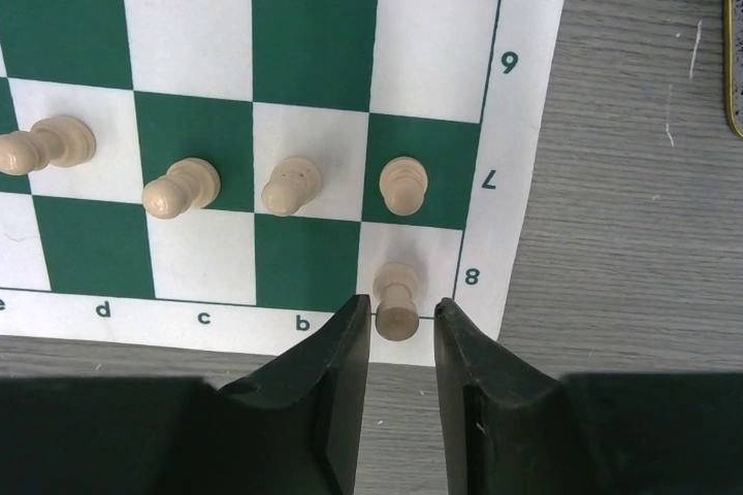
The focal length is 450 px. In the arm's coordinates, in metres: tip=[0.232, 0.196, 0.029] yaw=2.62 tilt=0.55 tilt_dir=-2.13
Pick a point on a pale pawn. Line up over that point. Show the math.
Pale pawn: at (57, 143)
Where the gripper would land: (399, 307)
Error right in the picture ≈ -0.103 m
Error up in the picture ≈ 0.054 m
Picture right, in the arm's axes = (cos(yaw), sin(yaw)) = (cos(2.62), sin(2.62)) = (-0.867, 0.498)
Picture up, in the arm's axes = (-sin(yaw), cos(yaw)) = (-0.498, -0.867)
Move = error right · picture right + error up · picture up = -0.103 · (-0.867, 0.498) + 0.054 · (-0.498, -0.867) = (0.062, -0.098) m
Goal = tip + move = (0.232, 0.196) + (0.062, -0.098) = (0.294, 0.098) m
Length of the move = √(0.062² + (-0.098)²) = 0.116 m
Already lined up (within 0.02 m)? 0.116 ≥ 0.02, so no
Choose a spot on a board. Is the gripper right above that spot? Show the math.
Board: at (238, 83)
Where the gripper would land: (399, 307)
Error right in the picture ≈ -0.050 m
Error up in the picture ≈ 0.071 m
Picture right, in the arm's axes = (cos(yaw), sin(yaw)) = (cos(2.62), sin(2.62)) = (-0.867, 0.498)
Picture up, in the arm's axes = (-sin(yaw), cos(yaw)) = (-0.498, -0.867)
Move = error right · picture right + error up · picture up = -0.050 · (-0.867, 0.498) + 0.071 · (-0.498, -0.867) = (0.008, -0.086) m
Goal = tip + move = (0.232, 0.196) + (0.008, -0.086) = (0.240, 0.110) m
Length of the move = √(0.008² + (-0.086)²) = 0.086 m
Lined up (within 0.02 m)? 0.086 ≥ 0.02, so no
